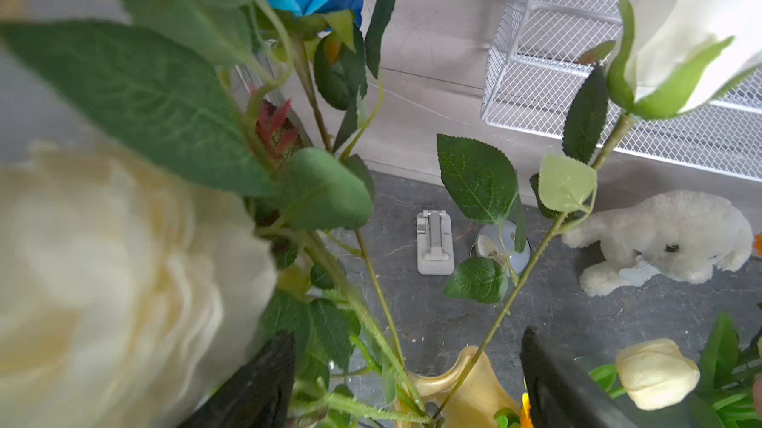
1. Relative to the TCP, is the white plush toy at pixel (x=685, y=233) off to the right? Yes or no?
Yes.
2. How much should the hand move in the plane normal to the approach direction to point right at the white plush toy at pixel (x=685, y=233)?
Right by 34.7cm / down by 12.3cm.
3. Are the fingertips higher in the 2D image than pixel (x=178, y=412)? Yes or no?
Yes.
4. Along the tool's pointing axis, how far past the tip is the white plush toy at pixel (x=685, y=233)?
Around 23.0cm.
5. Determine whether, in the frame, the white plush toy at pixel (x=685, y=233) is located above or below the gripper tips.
Above.
